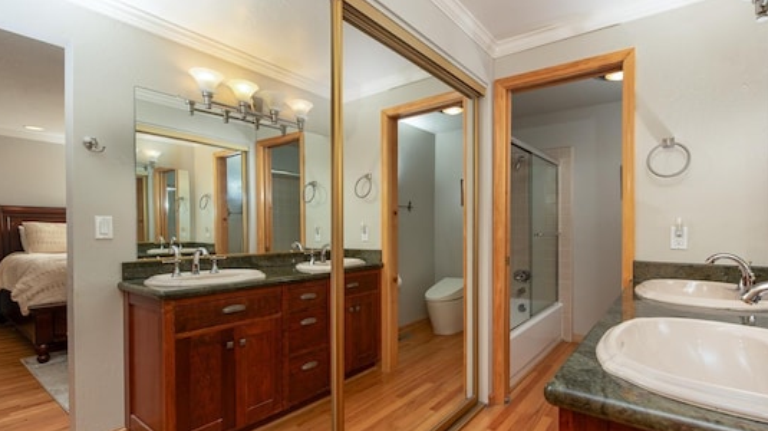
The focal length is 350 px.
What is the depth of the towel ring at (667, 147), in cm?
184.0
